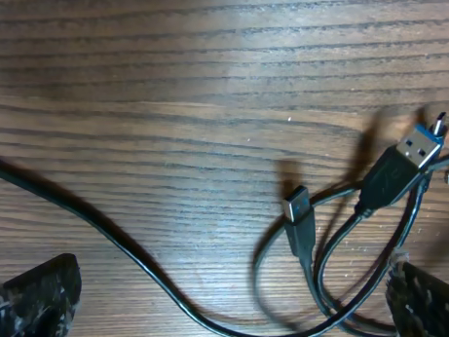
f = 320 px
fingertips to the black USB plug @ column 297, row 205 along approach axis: 5 cm
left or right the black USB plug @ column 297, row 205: Right
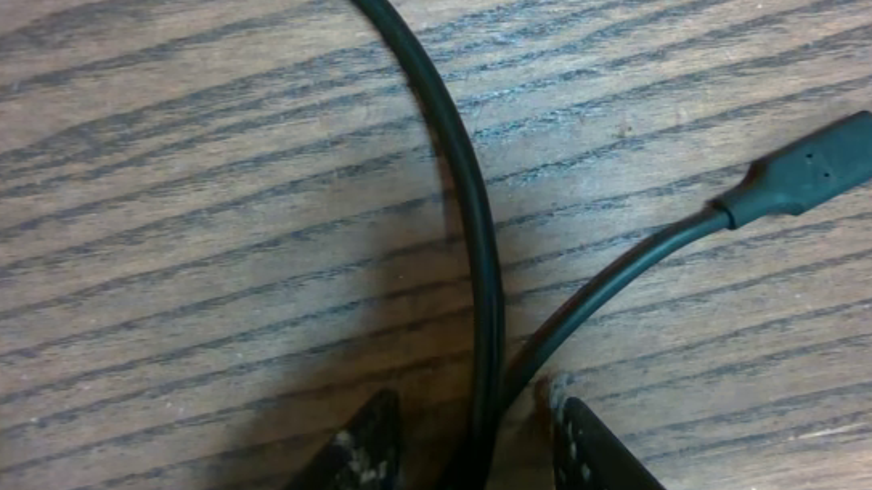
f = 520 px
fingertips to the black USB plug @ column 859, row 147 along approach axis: 3 cm
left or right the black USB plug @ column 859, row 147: Right
